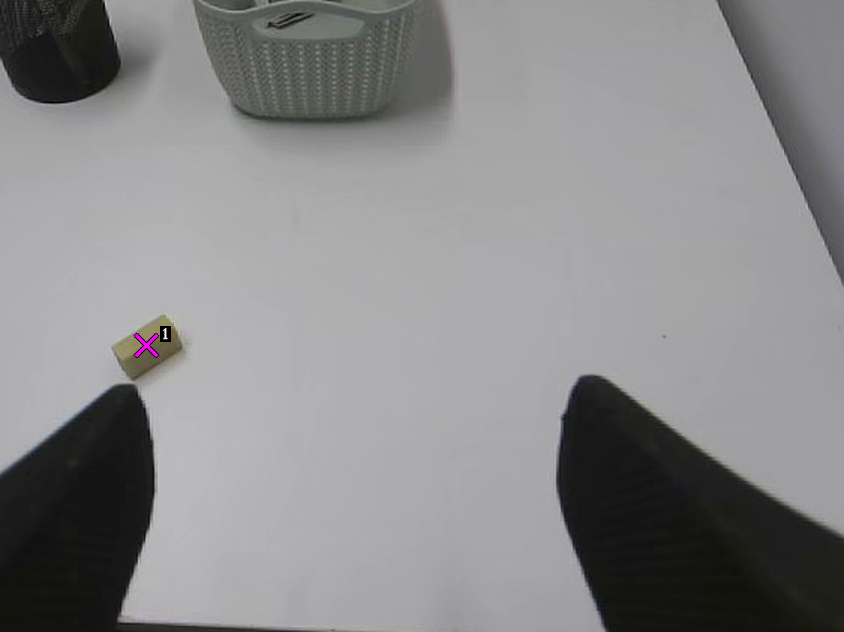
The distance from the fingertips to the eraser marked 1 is 0.266 metres.
